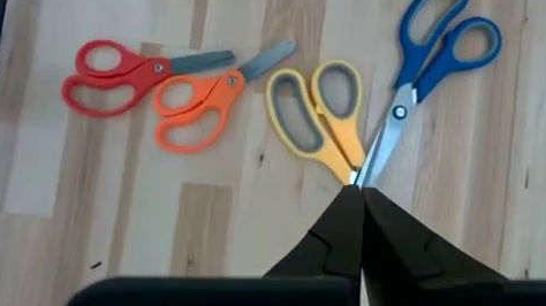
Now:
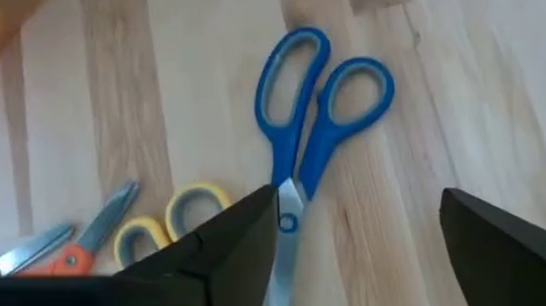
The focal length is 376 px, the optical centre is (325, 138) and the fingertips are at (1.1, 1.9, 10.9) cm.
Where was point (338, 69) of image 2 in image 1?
[468, 20]
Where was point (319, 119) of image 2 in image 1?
[443, 50]
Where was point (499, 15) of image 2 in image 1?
out of view
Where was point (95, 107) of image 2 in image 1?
out of view
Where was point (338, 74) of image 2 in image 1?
[467, 24]
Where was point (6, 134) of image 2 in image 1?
out of view
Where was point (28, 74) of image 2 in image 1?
out of view
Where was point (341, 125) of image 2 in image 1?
[457, 61]
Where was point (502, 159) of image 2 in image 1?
[545, 127]
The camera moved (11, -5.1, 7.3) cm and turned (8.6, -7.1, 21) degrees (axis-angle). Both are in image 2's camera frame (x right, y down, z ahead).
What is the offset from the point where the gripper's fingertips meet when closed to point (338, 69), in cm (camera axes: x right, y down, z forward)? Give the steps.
Match in image 1: (468, 20)
Lens distortion: small
Corrected for the turn = (468, 20) rotated by (-8.6, 7.1, -21) degrees = (472, 23)
Disparity in x = 472 - 338 = 134 px
Pixels from centre = 472 - 325 = 147 px
Depth = (focal length * move right - pixels from centre * move ahead) / disparity = (376 * 11 - 147 * 7.3) / 134 = (4136 - 1073.1) / 134 = 3062.9 / 134 = 22.9 cm
Right of the camera = (x - centre x) * depth / focal length = (338 - 325) * 22.9 / 376 = 0.8 cm
Down from the camera = (y - centre y) * depth / focal length = (69 - 138) * 22.9 / 376 = -4.2 cm
From the fingertips = (right, down, depth) - fingertips = (0.8, -4.2, 22.9) - (1.1, 1.9, 10.9) = (-0.3, -6.1, 12.0) cm
Would the fingertips close on that exact spot? no
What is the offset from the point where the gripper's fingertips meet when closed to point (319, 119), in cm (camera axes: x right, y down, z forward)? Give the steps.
Match in image 1: (443, 50)
Lens distortion: small
Corrected for the turn = (443, 50) rotated by (-8.6, 7.1, -21) degrees = (460, 59)
Disparity in x = 460 - 319 = 141 px
Pixels from centre = 460 - 325 = 135 px
Depth = (focal length * move right - pixels from centre * move ahead) / disparity = (376 * 11 - 135 * 7.3) / 141 = (4136 - 985.5) / 141 = 3150.5 / 141 = 22.3 cm
Right of the camera = (x - centre x) * depth / focal length = (319 - 325) * 22.3 / 376 = -0.4 cm
Down from the camera = (y - centre y) * depth / focal length = (119 - 138) * 22.3 / 376 = -1.1 cm
From the fingertips = (right, down, depth) - fingertips = (-0.4, -1.1, 22.3) - (1.1, 1.9, 10.9) = (-1.5, -3.0, 11.4) cm
Would the fingertips close on that exact spot? no
